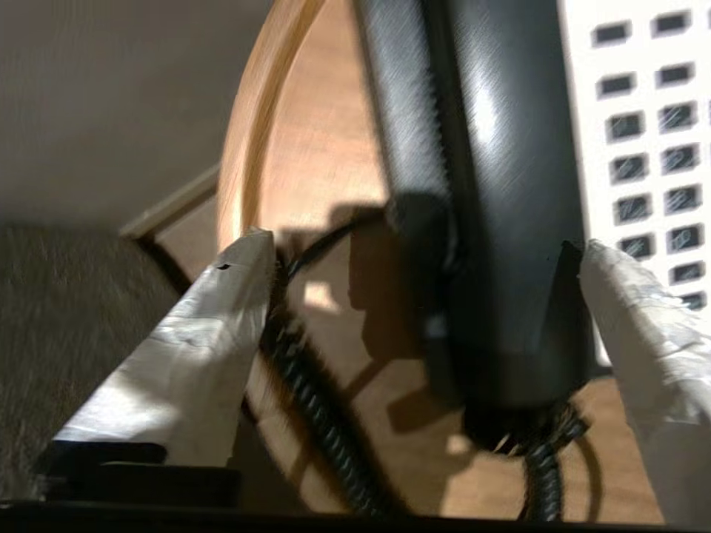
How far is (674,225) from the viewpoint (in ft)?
0.564

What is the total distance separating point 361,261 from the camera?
21.4 centimetres

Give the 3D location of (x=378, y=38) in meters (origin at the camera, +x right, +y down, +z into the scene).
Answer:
(0.008, -0.079, 0.167)

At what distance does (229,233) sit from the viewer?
0.687ft

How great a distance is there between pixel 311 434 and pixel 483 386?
0.082 meters

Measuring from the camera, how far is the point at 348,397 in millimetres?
218

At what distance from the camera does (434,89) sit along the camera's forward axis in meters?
0.171

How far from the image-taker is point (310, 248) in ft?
0.702

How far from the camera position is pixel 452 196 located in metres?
0.175

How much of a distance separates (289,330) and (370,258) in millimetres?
48

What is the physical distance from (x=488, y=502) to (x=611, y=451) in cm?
6.5

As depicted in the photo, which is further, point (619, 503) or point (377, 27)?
point (619, 503)

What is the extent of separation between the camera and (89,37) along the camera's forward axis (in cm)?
31.2

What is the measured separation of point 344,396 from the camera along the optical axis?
21.8 cm

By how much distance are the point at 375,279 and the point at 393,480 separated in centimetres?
9.6

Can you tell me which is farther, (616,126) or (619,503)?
(619,503)

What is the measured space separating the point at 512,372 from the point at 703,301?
0.265 feet

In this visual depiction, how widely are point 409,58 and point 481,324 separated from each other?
0.099 m

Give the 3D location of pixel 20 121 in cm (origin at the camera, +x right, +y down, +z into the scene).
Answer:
(-22.7, -9.8, 33.7)

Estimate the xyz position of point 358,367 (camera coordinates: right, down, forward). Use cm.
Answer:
(0.2, 4.6, 21.7)
